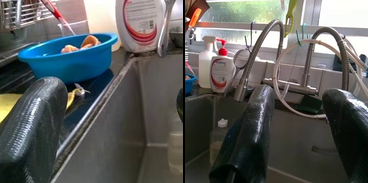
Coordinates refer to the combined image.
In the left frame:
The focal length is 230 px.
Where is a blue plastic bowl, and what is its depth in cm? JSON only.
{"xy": [68, 54], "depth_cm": 31.2}
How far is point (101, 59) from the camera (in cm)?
34.7
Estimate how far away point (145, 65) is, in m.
0.472
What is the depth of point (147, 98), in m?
0.498
